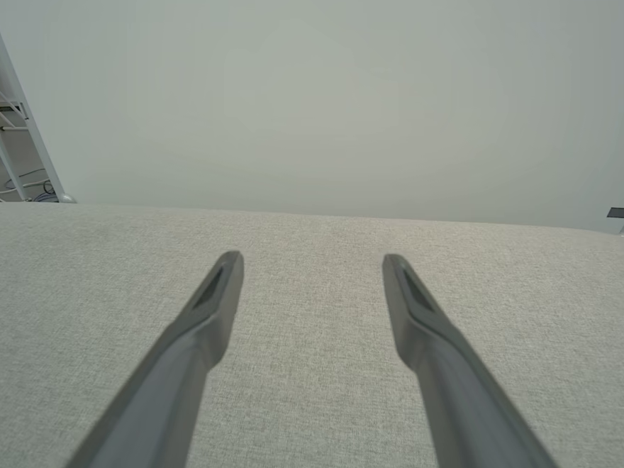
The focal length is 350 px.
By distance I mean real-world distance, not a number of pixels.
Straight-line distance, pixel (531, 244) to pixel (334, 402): thirty-one centimetres.
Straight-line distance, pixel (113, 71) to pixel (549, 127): seventy-six centimetres.
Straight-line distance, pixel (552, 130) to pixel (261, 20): fifty centimetres.
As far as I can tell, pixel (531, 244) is forty centimetres from the camera.
